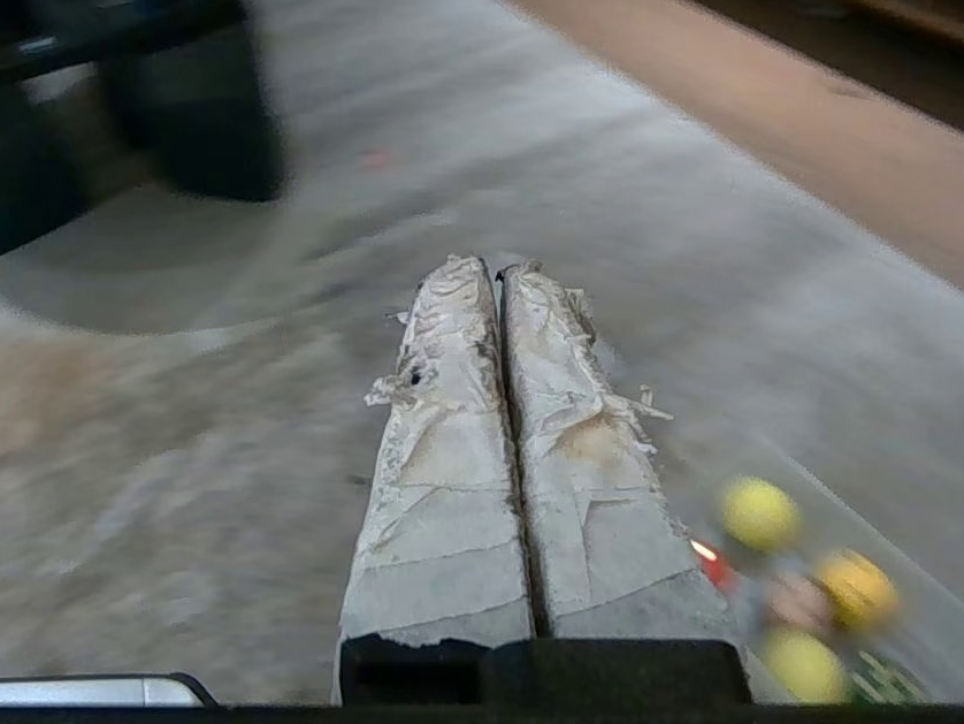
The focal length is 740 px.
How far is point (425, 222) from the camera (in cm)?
119.8
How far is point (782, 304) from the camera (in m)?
0.981
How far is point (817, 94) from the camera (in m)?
1.324
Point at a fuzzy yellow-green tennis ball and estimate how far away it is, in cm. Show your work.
Pixel: (763, 516)
Edge pixels: (740, 543), (777, 488)
Size in the image = √((777 − 740)² + (543 − 488)²) = 66 px
Actual size ≈ 6.5 cm
Depth = focal length × actual size / size in the image = 740 × 6.5 / 66 = 72.9 cm
